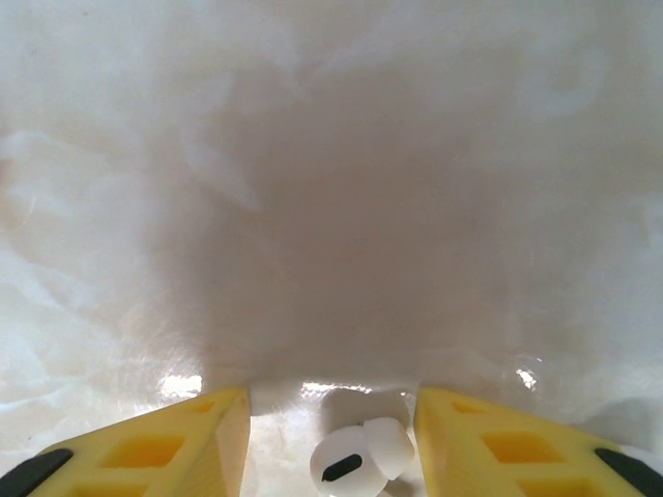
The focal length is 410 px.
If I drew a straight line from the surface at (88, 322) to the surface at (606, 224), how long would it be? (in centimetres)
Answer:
11.1
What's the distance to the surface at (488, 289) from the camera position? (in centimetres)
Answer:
8.3
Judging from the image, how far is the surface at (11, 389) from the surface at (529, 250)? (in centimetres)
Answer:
12.4
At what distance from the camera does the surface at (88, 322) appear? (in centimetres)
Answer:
9.2
